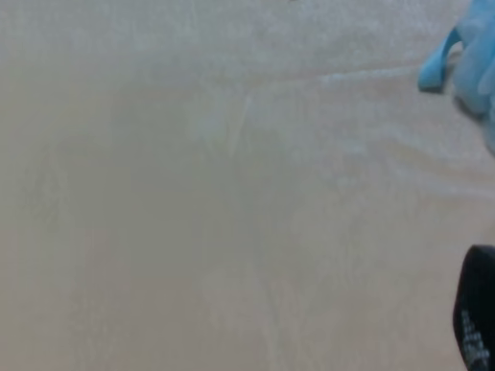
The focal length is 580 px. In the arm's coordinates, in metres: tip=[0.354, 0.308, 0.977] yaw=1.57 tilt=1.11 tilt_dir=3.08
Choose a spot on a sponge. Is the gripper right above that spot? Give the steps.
Sponge: pixel (468, 65)
Where the gripper would land: below the picture
Gap right in the picture: about 0.226 m
Gap up in the picture: about 0.276 m
Picture right, in the arm's axes = (cos(yaw), sin(yaw)) = (cos(1.57), sin(1.57)) = (0.001, 1.000)
Picture up, in the arm's axes = (-sin(yaw), cos(yaw)) = (-1.000, 0.001)
Move = gap right * picture right + gap up * picture up = 0.226 * (0.001, 1.000) + 0.276 * (-1.000, 0.001) = (-0.276, 0.226) m
Target = tip + move = (0.354, 0.308) + (-0.276, 0.226) = (0.078, 0.534) m
Length of the move = sqrt((-0.276)^2 + 0.226^2) = 0.357 m
Lined up (within 0.02 m)? 0.357 >= 0.02, so no
